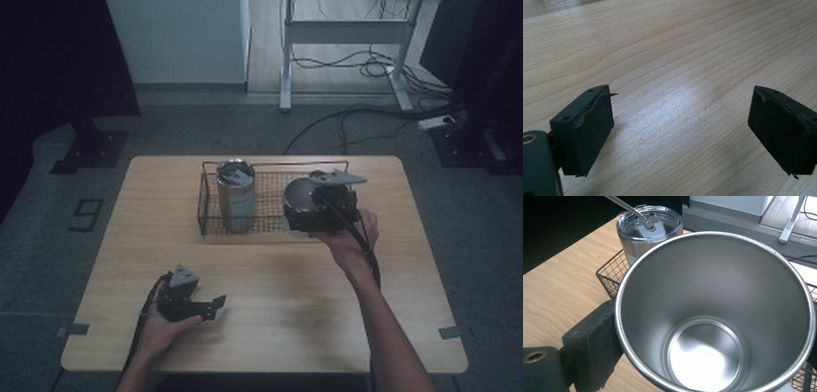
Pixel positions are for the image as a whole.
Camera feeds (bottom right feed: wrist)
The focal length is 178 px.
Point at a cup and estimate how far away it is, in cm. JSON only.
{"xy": [748, 285], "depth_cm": 10.1}
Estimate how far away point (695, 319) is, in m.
0.126
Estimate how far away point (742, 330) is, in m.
0.113
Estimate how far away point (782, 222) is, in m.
1.637
